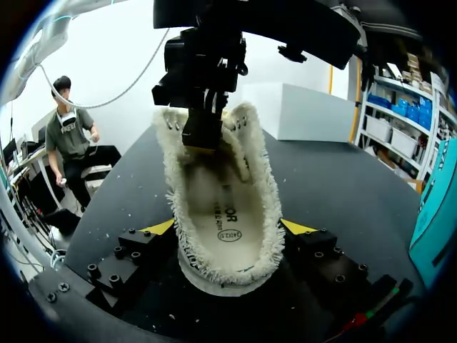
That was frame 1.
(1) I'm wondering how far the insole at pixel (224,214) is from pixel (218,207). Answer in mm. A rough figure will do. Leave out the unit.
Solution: 8
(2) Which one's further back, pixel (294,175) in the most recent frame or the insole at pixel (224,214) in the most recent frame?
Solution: pixel (294,175) in the most recent frame
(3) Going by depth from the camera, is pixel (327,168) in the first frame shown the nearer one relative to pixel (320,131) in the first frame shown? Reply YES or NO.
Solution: YES
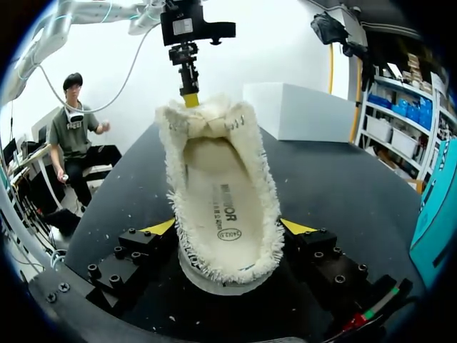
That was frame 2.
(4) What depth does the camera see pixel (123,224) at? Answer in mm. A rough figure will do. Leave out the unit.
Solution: 126
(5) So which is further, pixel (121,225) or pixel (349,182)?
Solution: pixel (349,182)
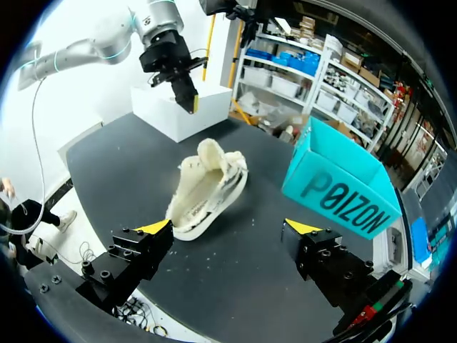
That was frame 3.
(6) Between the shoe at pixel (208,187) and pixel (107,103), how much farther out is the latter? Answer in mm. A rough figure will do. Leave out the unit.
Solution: 639
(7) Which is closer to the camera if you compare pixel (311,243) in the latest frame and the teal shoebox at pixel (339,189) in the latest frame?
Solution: pixel (311,243) in the latest frame
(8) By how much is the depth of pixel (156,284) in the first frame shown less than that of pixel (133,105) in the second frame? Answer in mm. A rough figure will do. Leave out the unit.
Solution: 1125
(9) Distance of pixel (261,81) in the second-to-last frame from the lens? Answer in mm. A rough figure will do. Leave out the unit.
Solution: 1343
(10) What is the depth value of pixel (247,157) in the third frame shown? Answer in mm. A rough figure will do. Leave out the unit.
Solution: 488
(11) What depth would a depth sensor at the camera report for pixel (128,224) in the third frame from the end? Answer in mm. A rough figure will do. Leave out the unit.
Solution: 126
